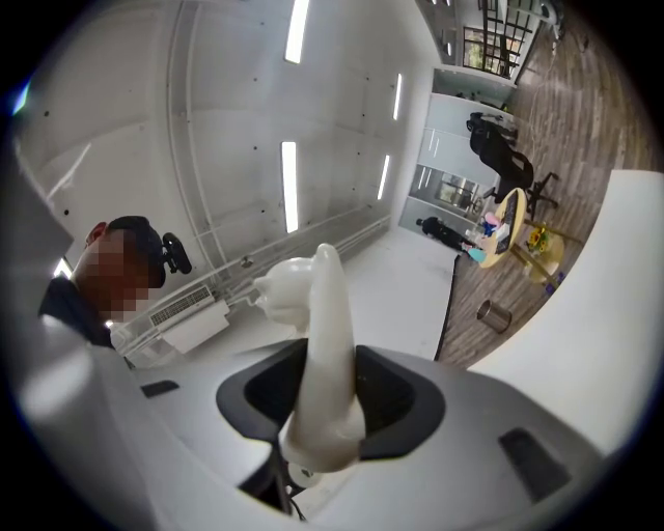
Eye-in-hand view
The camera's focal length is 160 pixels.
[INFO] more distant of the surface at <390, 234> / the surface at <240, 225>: surface at <390, 234>
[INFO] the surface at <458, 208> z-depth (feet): 12.2
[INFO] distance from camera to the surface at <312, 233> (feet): 12.4
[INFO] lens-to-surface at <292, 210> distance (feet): 6.8
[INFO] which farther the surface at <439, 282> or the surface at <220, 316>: surface at <439, 282>
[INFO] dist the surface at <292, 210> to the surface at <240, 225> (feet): 3.4
